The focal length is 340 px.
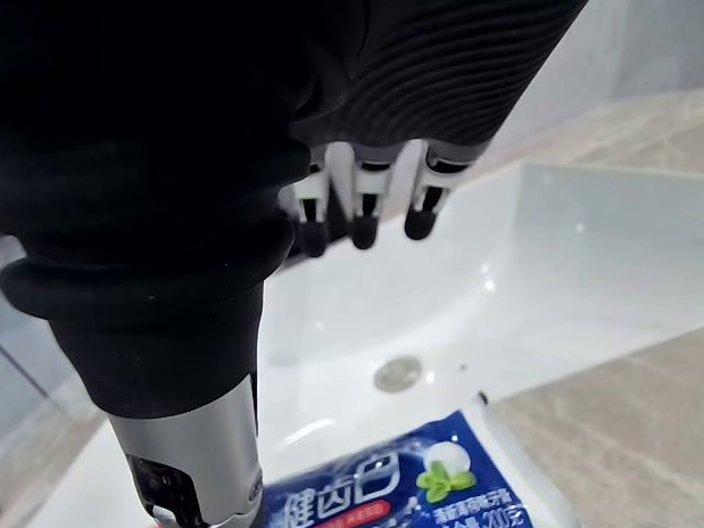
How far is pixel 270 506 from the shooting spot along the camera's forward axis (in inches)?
4.90

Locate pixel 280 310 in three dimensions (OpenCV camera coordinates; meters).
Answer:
(-0.086, 0.055, 0.411)

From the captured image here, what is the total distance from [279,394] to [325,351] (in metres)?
0.071

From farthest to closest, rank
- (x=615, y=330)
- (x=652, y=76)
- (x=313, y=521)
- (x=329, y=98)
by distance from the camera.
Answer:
(x=652, y=76) > (x=615, y=330) > (x=313, y=521) > (x=329, y=98)

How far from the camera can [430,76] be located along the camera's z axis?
0.234ft

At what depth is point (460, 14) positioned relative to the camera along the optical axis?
0.062 m

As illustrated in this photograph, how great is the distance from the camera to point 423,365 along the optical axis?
32.9 cm

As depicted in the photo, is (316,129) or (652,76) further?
(652,76)

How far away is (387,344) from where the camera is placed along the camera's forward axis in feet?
1.264

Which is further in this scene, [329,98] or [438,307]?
[438,307]

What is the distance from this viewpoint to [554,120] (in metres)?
0.460

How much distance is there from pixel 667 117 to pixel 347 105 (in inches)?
16.76

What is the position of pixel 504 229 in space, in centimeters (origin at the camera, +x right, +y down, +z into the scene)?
(15.7, -3.6, 35.7)

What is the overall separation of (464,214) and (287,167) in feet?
1.167

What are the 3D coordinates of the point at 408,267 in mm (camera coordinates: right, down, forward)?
(66, 4, 395)

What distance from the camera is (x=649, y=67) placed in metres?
0.446

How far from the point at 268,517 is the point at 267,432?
0.230 metres

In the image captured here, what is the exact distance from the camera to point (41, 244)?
0.049 meters

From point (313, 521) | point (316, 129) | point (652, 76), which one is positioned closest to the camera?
point (316, 129)

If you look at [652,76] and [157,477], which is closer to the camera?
[157,477]

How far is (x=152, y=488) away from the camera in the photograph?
2.70 inches

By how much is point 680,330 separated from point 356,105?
0.731 feet

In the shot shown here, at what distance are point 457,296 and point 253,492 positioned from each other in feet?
1.073
